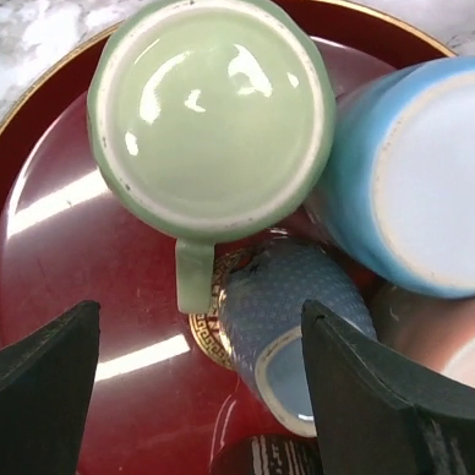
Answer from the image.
> To crop the pale green mug at (x=211, y=100) out of the photo while keeping the blue mug at (x=451, y=189), which edge should you trim from: top or bottom?
Top
> In a horizontally flipped copy of this photo, which side of the blue mug at (x=451, y=189) would the pale green mug at (x=211, y=100) be on: left or right?
Right
> Which half of the photo would you search to find the part of the red plate at (x=48, y=241), right or left?
Left
> Pushing it toward the image centre, which direction does the blue mug at (x=451, y=189) go: right or left?
Left
